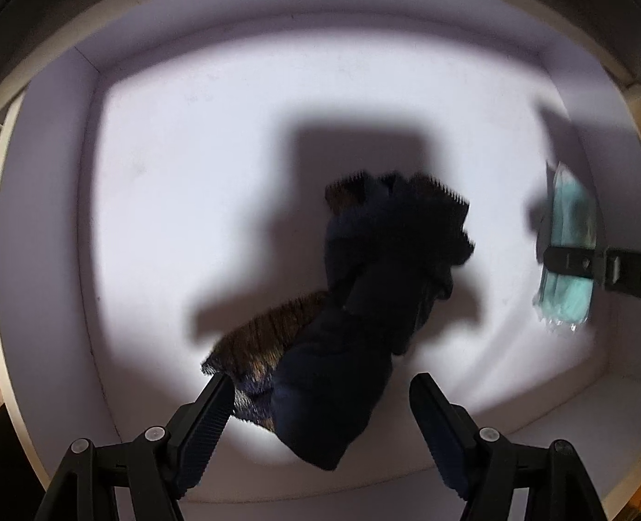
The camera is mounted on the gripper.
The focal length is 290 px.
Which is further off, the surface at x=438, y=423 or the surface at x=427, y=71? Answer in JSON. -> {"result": "surface at x=427, y=71"}
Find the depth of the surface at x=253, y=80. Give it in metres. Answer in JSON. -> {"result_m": 0.145}
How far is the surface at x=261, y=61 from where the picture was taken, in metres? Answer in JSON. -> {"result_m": 0.145}
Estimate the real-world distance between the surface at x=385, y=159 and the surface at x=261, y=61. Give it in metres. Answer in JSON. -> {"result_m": 0.101}
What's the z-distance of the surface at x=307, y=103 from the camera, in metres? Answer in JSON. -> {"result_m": 0.147}
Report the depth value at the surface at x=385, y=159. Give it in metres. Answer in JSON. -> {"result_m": 0.152}
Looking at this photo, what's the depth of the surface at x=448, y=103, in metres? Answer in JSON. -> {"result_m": 0.153}
